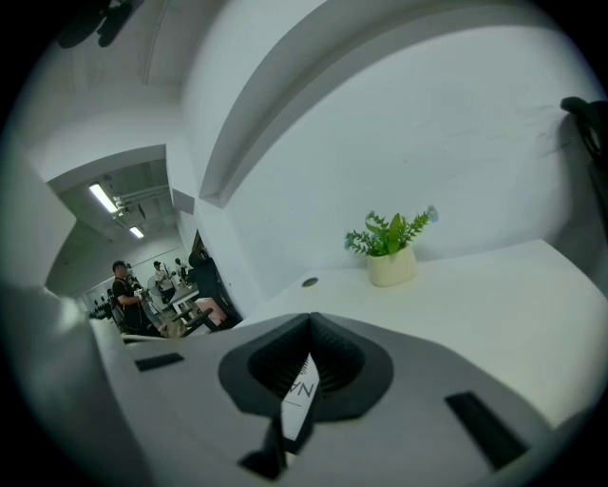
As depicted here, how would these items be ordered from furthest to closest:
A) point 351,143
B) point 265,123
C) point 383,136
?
point 265,123 → point 351,143 → point 383,136

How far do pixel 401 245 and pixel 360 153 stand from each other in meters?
0.27

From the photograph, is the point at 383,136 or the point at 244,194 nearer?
the point at 383,136

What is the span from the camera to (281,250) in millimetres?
732

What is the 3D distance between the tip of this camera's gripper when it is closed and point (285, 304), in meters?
0.35

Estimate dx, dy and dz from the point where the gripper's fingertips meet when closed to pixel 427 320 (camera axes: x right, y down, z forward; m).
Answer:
(0.199, 0.074, 0.068)

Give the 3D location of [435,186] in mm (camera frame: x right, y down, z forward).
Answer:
(307, -130, 266)

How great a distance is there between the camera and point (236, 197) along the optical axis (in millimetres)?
872

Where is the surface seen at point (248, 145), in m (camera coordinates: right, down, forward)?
(-0.305, -0.493, 0.631)

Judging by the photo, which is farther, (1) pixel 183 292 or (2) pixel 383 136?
(1) pixel 183 292

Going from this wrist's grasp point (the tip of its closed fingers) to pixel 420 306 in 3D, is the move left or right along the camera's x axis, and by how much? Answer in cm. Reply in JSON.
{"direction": "right", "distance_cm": 21.0}

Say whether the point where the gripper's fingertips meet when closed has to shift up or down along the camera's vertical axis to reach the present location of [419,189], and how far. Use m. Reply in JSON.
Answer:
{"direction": "up", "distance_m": 0.180}

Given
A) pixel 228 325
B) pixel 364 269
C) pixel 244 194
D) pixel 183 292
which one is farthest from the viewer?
pixel 183 292

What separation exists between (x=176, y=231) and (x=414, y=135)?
6.20 meters

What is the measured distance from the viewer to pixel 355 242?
1.223 feet

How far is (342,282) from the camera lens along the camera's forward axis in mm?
420

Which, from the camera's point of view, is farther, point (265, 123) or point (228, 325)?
point (228, 325)

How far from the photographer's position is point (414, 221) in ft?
0.90

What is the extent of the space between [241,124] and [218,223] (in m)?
0.78

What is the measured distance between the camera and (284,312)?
378 mm

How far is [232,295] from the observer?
1065 millimetres

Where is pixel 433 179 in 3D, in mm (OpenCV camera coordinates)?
(302, -148, 264)

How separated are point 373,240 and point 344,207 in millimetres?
155

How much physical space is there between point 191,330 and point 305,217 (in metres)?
1.48

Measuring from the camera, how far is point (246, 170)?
0.71 m

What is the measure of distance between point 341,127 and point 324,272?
500mm

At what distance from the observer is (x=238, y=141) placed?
59.6 cm
